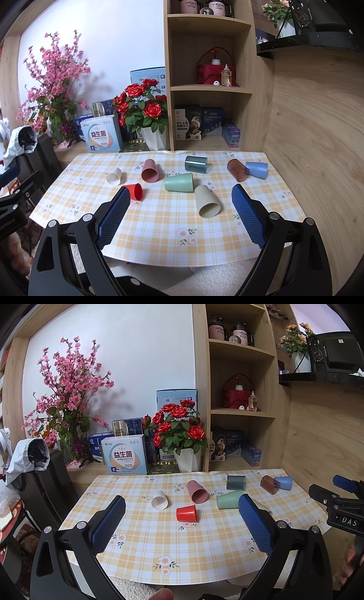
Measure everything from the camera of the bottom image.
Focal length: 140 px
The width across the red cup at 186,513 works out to 70 mm.
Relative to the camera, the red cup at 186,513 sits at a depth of 443 mm.
